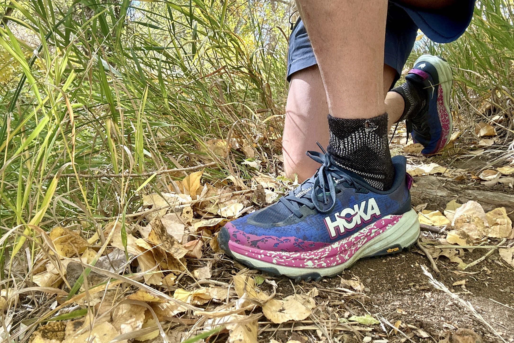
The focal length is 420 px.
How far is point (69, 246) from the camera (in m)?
0.57
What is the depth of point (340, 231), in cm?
61.9
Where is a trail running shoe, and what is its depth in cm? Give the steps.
Pixel: (326, 225)
Edges: (224, 250), (409, 203)
Size in pixels = √((409 - 224)² + (250 - 203)²) = 191 px
Actual size ≈ 28.6 cm
Distance from the camera = focal length · actual size / size in pixels = 420 · 28.6 / 191 = 62.9 cm
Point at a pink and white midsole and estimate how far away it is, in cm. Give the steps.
Pixel: (336, 250)
Edges: (237, 259), (418, 231)
Size in pixels = √((418 - 237)² + (259 - 231)²) = 183 px
Actual size ≈ 26.7 cm
Distance from the camera = focal length · actual size / size in pixels = 420 · 26.7 / 183 = 61.3 cm
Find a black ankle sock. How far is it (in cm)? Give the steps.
Pixel: (363, 149)
Edges: (329, 114), (392, 184)
Size in pixels = √((392 - 329)² + (184 - 114)²) = 94 px
Actual size ≈ 14.0 cm
Distance from the camera = focal length · actual size / size in pixels = 420 · 14.0 / 94 = 62.6 cm
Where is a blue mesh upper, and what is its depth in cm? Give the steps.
Pixel: (315, 219)
Edges: (237, 228), (408, 190)
Size in pixels = √((408 - 237)² + (228 - 190)²) = 175 px
Actual size ≈ 26.5 cm
Distance from the camera = focal length · actual size / size in pixels = 420 · 26.5 / 175 = 63.6 cm
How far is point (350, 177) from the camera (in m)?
0.64
